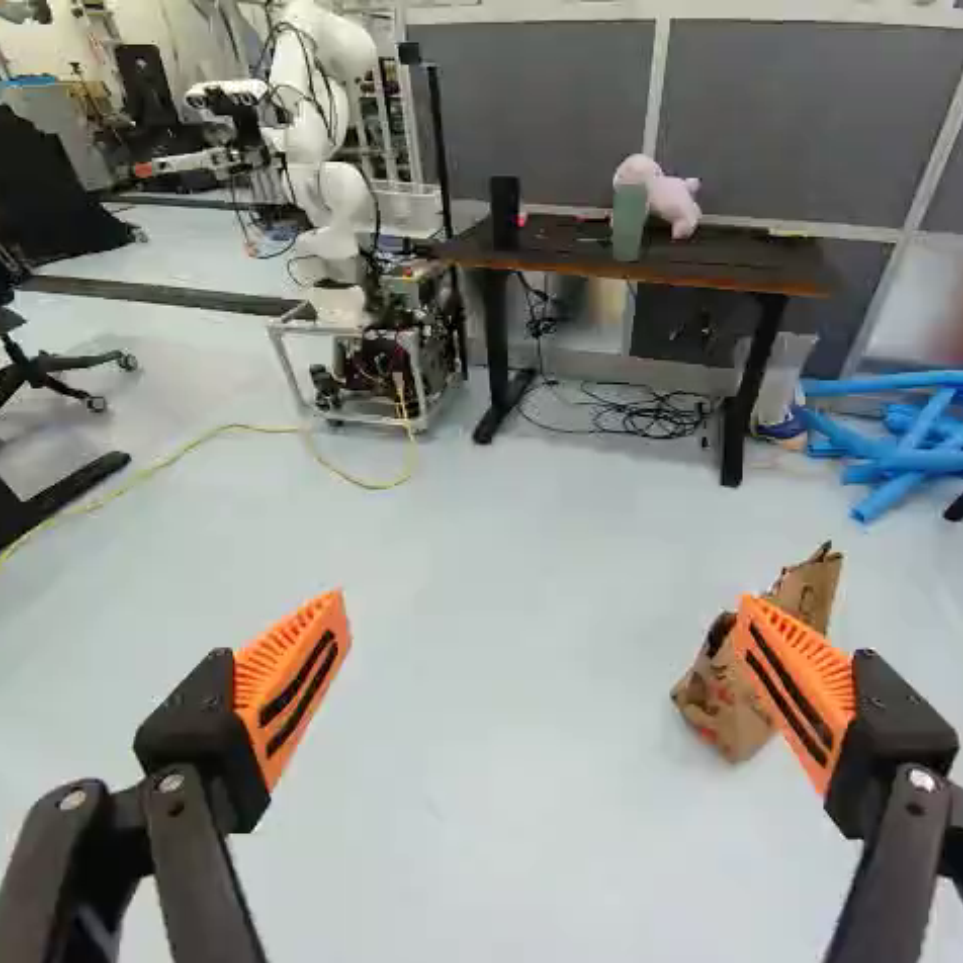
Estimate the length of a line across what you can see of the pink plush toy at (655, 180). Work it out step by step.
Real span ≈ 27.7 cm
Opposite edges: (629, 157), (698, 219)
Apparent span = √((698 - 629)² + (219 - 157)²) = 93 px
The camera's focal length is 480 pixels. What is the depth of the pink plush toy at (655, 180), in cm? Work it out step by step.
Depth = focal length · real span / apparent span = 480 · 27.7 / 93 = 143.0 cm
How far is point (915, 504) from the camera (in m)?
1.514
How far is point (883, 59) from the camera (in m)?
1.303
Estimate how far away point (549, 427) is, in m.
1.852
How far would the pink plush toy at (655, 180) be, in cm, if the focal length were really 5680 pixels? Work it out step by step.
Depth = focal length · real span / apparent span = 5680 · 27.7 / 93 = 1691.8 cm
